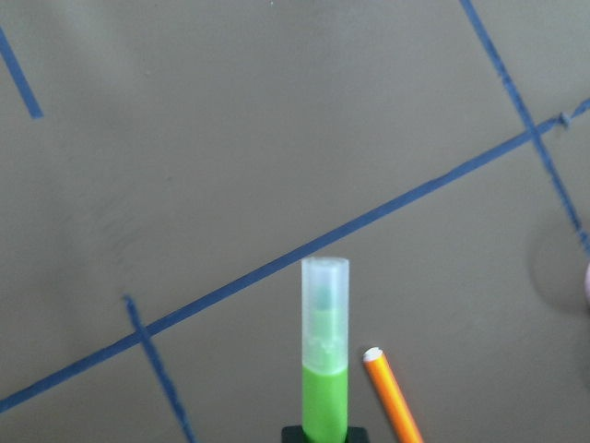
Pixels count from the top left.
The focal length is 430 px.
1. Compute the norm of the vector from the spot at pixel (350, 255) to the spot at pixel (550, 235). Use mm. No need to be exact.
approximately 194 millimetres
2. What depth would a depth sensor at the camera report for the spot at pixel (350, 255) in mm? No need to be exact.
approximately 389 millimetres
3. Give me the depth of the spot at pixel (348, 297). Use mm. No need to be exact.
approximately 388 millimetres
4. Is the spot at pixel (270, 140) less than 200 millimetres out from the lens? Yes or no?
no
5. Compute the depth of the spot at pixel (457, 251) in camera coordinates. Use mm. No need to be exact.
approximately 397 millimetres
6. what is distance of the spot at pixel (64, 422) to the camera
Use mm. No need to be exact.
approximately 360 millimetres
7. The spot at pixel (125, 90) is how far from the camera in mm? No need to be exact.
approximately 378 millimetres
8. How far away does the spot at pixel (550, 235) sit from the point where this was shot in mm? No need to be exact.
approximately 406 millimetres
